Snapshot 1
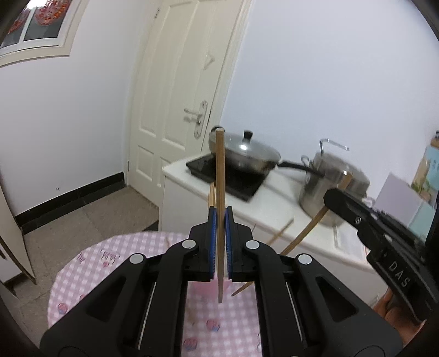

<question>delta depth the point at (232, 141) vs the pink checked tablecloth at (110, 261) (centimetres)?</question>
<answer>42.7 centimeters farther.</answer>
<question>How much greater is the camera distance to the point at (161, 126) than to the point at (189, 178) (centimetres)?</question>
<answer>The point at (161, 126) is 60.7 centimeters farther back.</answer>
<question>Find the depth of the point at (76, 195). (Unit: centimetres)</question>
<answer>That's 115.9 centimeters.</answer>
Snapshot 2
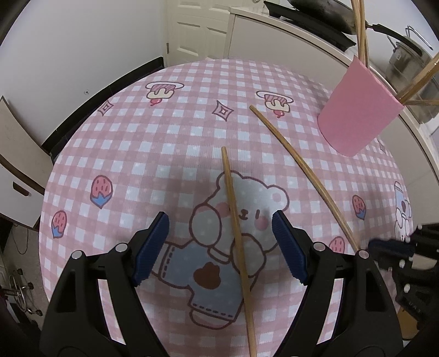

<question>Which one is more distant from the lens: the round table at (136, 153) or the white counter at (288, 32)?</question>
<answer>It would be the white counter.</answer>
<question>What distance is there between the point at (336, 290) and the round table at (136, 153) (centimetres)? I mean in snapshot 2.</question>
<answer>23.8 centimeters</answer>
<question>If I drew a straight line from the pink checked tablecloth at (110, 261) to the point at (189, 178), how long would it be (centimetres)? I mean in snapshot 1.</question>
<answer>It comes to 40.6 centimeters.</answer>
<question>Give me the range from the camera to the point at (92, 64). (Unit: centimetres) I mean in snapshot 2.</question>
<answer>81.1 centimeters, roughly.</answer>
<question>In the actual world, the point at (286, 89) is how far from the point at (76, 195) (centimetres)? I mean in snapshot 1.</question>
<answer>roughly 186.8 centimeters</answer>
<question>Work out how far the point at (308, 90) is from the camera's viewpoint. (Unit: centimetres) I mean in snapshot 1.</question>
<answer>The depth is 73.1 centimeters.</answer>
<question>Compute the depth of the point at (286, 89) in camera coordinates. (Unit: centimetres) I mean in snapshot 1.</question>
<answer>About 78.2 centimeters.</answer>
